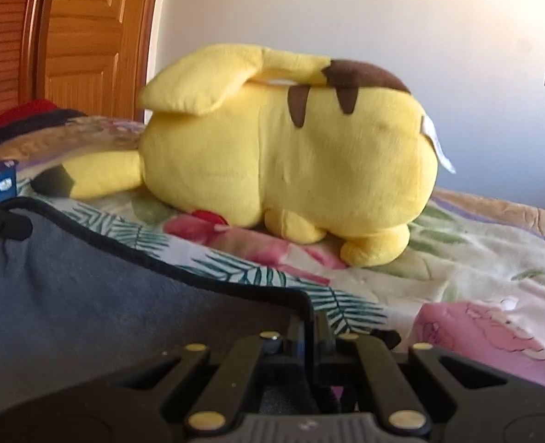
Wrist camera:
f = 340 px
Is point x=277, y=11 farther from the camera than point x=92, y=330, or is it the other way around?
Point x=277, y=11.

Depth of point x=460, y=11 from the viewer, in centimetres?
92.9 centimetres.

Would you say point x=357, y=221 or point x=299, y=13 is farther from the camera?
Point x=299, y=13.

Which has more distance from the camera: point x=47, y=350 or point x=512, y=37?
Point x=512, y=37.

